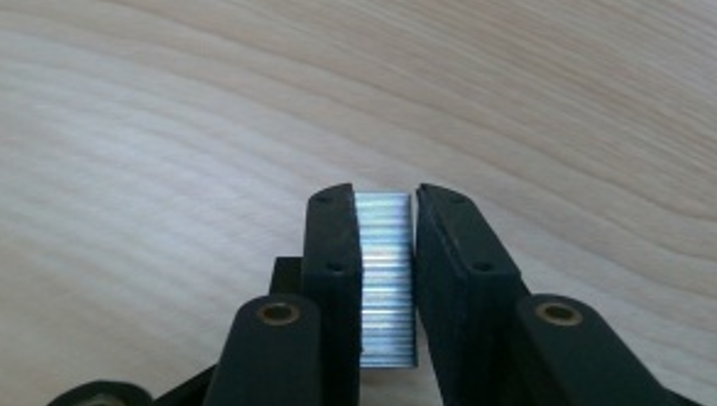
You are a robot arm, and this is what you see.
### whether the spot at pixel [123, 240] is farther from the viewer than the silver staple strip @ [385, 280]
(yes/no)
yes

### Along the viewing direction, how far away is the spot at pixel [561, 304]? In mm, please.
72 mm

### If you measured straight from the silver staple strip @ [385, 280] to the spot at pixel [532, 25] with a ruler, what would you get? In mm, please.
91 mm

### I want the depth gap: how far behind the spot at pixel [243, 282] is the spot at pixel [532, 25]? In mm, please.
25 mm

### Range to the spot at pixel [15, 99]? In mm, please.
139 mm

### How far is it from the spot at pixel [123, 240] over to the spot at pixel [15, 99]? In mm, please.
53 mm

